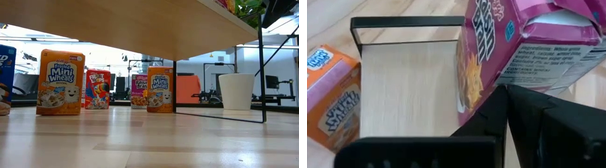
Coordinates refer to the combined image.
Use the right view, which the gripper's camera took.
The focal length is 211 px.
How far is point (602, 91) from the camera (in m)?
0.46
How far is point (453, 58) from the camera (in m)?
0.20
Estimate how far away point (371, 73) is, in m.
0.17
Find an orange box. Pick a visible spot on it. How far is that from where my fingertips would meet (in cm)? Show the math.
Where the fingertips would meet: pixel (505, 95), depth ≈ 11.0 cm
Orange box: pixel (319, 99), depth ≈ 17.7 cm
Forward = object depth − fingertip depth = 17.7 − 11.0 = 6.7 cm
Right of the fingertips ≈ -15.3 cm
Down from the fingertips ≈ 1.6 cm
Distance = √(forward² + right² + down²) = √(6.7² + (-15.3)² + 1.6²) = 16.8 cm
